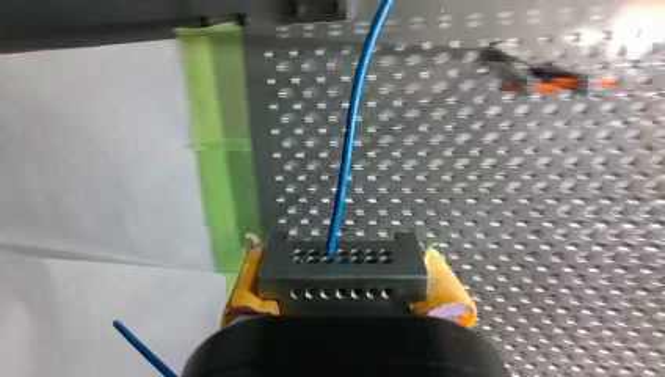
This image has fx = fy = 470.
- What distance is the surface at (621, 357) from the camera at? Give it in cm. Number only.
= 41.5
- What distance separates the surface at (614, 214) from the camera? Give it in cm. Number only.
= 37.0
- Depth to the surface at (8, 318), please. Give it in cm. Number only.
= 52.3
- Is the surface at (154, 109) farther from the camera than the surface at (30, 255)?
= No.
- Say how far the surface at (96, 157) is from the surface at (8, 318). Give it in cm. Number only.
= 24.3
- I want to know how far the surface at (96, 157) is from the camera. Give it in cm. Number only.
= 42.6
